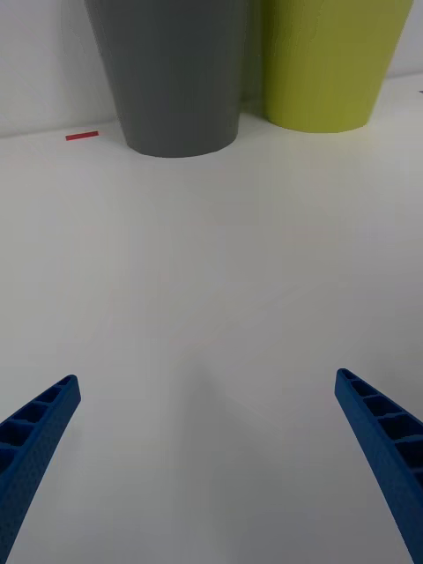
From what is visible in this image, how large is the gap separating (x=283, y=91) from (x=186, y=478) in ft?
1.526

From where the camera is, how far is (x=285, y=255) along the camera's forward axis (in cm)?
28.3

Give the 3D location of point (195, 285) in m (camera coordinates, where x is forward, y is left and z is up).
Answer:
(0.261, 0.011, -0.002)

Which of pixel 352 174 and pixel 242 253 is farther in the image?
pixel 352 174

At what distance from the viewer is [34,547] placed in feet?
0.489

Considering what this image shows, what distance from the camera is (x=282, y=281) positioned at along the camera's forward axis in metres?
0.261

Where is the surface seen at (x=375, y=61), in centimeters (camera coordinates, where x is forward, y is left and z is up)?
(41.0, -19.8, 26.6)

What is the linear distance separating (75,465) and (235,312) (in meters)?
0.131

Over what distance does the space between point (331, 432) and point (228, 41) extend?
0.375 metres

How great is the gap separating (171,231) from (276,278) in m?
0.109

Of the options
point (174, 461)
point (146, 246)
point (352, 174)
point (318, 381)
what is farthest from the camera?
point (352, 174)

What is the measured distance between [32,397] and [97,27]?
366 millimetres

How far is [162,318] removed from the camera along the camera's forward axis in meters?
0.239

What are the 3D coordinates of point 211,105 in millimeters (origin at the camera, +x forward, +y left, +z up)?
(392, -2, 203)

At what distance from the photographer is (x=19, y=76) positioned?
458mm

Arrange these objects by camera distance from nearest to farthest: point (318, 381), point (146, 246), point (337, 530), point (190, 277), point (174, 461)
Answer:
point (337, 530), point (174, 461), point (318, 381), point (190, 277), point (146, 246)

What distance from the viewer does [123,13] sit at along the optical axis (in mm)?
323

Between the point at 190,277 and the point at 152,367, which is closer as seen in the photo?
the point at 152,367

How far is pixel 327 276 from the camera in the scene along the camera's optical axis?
263mm

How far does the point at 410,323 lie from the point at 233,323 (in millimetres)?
116

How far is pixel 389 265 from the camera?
269 millimetres

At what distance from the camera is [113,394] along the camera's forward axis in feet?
0.656

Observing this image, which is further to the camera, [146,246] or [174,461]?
[146,246]
